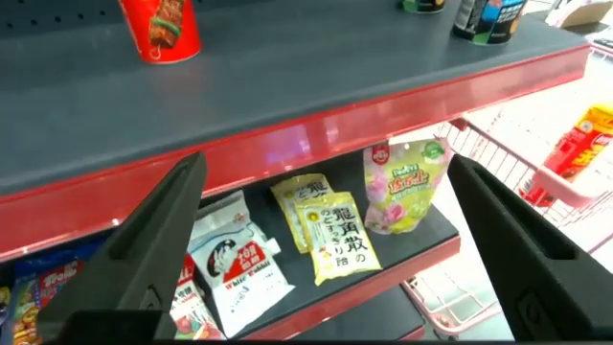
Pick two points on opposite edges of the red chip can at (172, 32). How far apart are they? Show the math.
True size ≈ 6.2 cm
Opposite edges: (131, 32), (197, 32)
Apparent size = 197 − 131 = 66 px
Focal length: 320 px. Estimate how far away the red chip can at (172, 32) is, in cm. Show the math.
Distance = focal length × true size ÷ apparent size = 320 × 6.2 ÷ 66 = 30.1 cm
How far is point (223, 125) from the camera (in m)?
0.238
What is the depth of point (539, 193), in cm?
57.9
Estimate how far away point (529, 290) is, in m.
0.083
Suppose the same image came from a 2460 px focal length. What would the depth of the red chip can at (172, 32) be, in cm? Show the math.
Distance = focal length × true size ÷ apparent size = 2460 × 6.2 ÷ 66 = 231.1 cm
